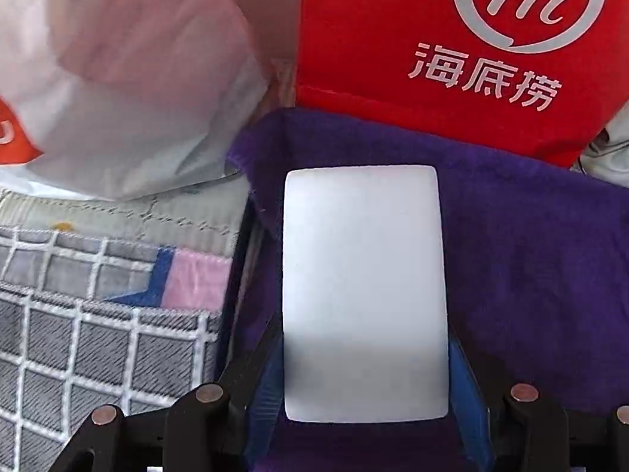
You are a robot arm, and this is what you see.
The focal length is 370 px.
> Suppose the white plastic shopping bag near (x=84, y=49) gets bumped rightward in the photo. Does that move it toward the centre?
yes
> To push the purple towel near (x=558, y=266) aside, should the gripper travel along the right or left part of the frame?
right
